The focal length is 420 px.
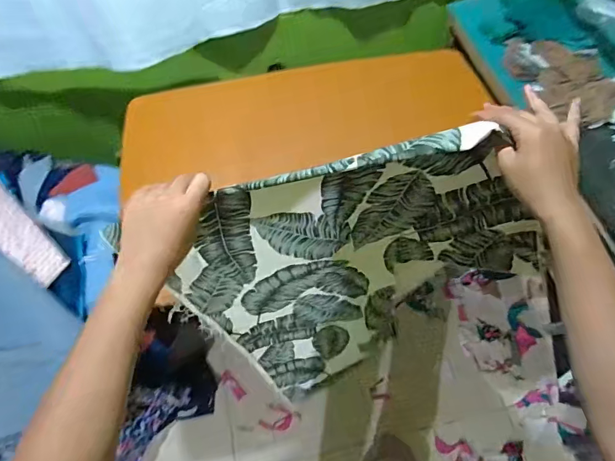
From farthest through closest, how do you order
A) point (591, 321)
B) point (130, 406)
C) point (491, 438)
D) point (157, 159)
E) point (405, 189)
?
point (491, 438)
point (130, 406)
point (157, 159)
point (405, 189)
point (591, 321)

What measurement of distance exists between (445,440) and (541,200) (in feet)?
3.233

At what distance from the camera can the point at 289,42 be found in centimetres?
122.3

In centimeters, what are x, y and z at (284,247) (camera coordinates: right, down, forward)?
(-3.1, 2.4, 57.2)

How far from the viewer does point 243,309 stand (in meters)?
0.673

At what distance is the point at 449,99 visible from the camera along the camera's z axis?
0.844 metres

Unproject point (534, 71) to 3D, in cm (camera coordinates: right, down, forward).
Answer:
(54.3, -37.7, 100.3)

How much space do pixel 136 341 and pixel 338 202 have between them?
274 mm

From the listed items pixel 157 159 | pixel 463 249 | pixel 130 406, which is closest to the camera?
pixel 463 249

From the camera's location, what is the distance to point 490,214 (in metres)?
0.536

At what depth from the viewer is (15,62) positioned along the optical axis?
105.1cm

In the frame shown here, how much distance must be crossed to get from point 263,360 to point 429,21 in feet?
3.367

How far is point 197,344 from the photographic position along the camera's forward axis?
1246 millimetres

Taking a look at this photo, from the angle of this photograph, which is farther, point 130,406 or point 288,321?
point 130,406

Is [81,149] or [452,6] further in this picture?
[81,149]

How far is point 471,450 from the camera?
44.66 inches

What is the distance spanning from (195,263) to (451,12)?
3.402 ft

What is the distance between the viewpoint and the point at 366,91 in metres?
0.890

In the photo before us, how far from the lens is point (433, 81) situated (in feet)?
2.758

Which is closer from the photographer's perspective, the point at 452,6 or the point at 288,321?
the point at 288,321

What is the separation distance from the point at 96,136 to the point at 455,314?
4.239ft

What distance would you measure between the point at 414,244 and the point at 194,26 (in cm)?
78.0

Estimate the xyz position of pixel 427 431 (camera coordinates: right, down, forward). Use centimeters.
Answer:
(33.6, 56.4, 116.0)
